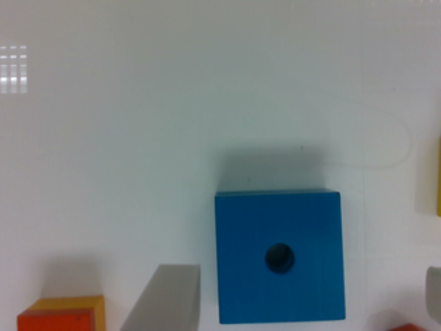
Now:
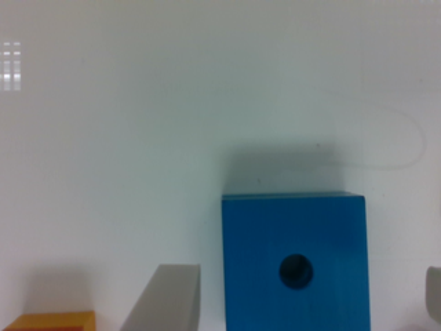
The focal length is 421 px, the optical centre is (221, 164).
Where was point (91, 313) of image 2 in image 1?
[101, 297]
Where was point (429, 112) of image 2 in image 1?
[400, 118]
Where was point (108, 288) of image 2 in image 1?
[115, 275]
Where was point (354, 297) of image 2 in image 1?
[331, 280]
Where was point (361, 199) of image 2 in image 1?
[337, 194]
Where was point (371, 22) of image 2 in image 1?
[347, 38]
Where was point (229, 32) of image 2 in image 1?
[221, 48]
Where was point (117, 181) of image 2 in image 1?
[123, 180]
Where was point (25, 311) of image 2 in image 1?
[42, 295]
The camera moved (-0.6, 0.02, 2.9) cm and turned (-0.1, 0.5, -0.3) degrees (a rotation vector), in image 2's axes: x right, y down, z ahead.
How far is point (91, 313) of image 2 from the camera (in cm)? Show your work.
Match in image 1: (101, 297)
Lens distortion: small
With the camera's turn undone = (101, 297) rotated by (0.1, -0.5, 0.3) degrees = (96, 296)
Disparity in y = 296 - 313 = -17 px
Pixels from centre = 296 - 164 = 132 px
Depth = (focal length × move down - pixels from centre × move ahead) / disparity = (421 × 0.02 - 132 × 2.9) / (-17) = (8.42 - 382.8) / (-17) = -374.38 / (-17) = 22.0 cm
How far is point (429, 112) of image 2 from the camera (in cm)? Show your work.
Match in image 1: (400, 118)
Lens distortion: small
With the camera's turn undone = (400, 118) rotated by (0.1, -0.5, 0.3) degrees = (396, 118)
Disparity in x = 396 - 429 = -33 px
Pixels from centre = 396 - 221 = 175 px
Depth = (focal length × move right - pixels from centre × move ahead) / disparity = (421 × (-0.6) - 175 × 2.9) / (-33) = (-252.6 - 507.5) / (-33) = -760.1 / (-33) = 23.0 cm
